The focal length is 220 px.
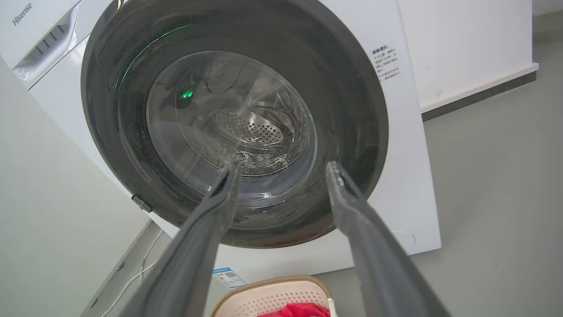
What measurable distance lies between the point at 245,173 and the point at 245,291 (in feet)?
1.014

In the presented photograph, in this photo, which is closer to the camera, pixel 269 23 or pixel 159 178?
pixel 269 23

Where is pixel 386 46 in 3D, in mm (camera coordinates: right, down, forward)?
(137, -143, 275)

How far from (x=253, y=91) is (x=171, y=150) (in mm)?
204

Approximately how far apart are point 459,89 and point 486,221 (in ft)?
1.485

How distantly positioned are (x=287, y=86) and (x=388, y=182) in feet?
0.862

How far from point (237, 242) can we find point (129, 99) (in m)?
0.350

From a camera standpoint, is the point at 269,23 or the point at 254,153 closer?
the point at 269,23

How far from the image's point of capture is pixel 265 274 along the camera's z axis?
635 mm

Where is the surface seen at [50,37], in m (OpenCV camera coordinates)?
(-0.388, -0.203, 0.341)

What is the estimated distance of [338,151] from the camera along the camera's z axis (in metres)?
0.341

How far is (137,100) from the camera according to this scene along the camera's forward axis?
351 mm

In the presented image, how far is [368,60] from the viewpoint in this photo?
0.841 feet

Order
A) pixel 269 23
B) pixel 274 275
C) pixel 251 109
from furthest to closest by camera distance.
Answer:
pixel 274 275
pixel 251 109
pixel 269 23

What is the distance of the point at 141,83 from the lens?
334 millimetres

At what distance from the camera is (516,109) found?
68.0cm

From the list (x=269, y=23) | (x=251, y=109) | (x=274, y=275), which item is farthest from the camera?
(x=274, y=275)

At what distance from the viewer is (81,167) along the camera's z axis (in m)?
1.065

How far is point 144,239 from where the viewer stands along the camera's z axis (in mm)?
1233

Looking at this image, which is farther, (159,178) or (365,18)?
(159,178)

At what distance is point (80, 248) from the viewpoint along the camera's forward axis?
1.035m

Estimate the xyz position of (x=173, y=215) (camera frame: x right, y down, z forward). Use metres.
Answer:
(-0.228, 0.125, 0.462)

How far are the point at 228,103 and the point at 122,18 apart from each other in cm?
18.3
